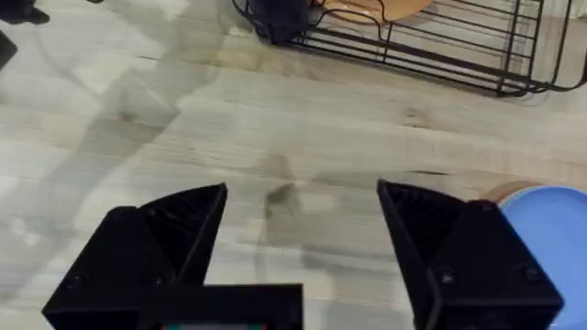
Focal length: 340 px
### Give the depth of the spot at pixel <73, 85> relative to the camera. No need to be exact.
45 cm

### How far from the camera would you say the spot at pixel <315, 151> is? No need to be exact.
44 cm

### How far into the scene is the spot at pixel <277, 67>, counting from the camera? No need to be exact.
45 cm

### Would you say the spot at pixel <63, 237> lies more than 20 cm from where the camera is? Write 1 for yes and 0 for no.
1

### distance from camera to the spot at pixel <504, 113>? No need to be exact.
45 cm

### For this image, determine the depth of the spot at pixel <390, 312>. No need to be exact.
42 cm

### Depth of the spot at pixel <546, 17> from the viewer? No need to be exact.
46 cm

